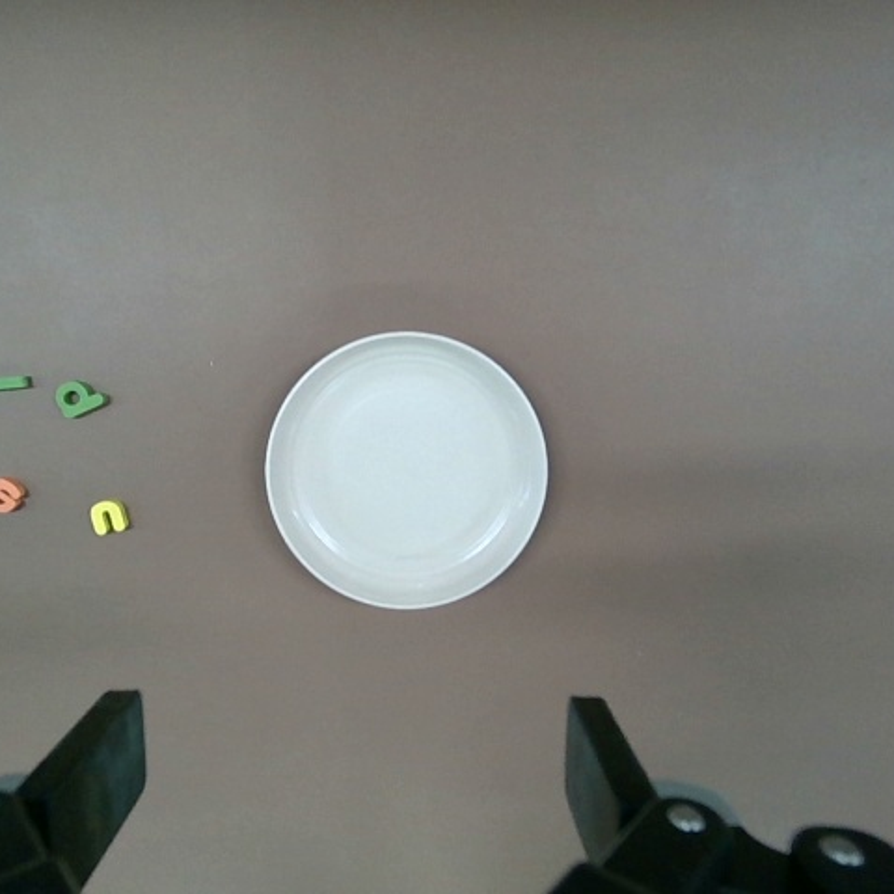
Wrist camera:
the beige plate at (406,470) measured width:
8 in
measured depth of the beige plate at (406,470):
21 in
